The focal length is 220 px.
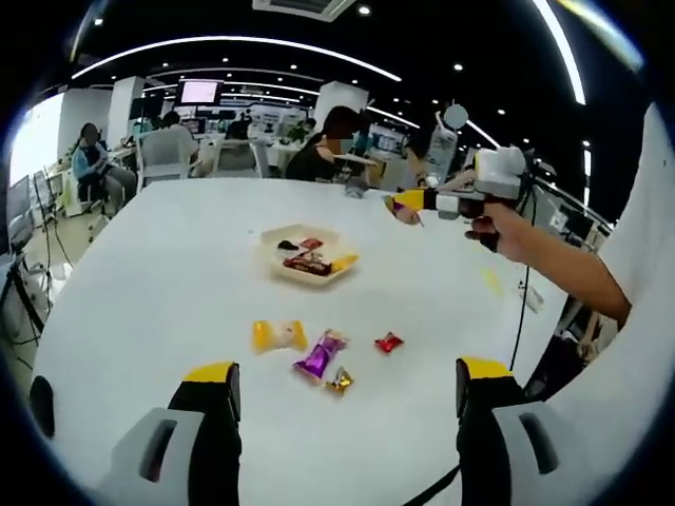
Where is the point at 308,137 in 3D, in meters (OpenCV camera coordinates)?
(-0.497, -1.718, 2.810)

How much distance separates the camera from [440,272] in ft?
1.87

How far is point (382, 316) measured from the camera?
38.0cm

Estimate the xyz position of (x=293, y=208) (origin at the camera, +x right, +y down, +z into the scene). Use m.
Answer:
(-0.168, -0.171, 0.729)

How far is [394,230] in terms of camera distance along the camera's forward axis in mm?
760

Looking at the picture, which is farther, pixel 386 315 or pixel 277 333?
pixel 386 315

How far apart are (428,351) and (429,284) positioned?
21.5 cm

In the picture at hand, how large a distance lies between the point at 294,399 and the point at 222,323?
154mm

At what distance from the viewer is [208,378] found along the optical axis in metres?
0.08

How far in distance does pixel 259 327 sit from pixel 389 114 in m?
5.97

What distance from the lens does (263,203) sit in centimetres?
70.4

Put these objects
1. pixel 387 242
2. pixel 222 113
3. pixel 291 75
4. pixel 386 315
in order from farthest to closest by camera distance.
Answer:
1. pixel 222 113
2. pixel 291 75
3. pixel 387 242
4. pixel 386 315

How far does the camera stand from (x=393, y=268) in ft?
1.76

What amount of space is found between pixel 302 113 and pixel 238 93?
194.9 centimetres

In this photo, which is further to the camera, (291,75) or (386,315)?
(291,75)

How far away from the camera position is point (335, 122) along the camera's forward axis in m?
1.03

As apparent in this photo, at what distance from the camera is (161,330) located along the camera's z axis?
0.23 m
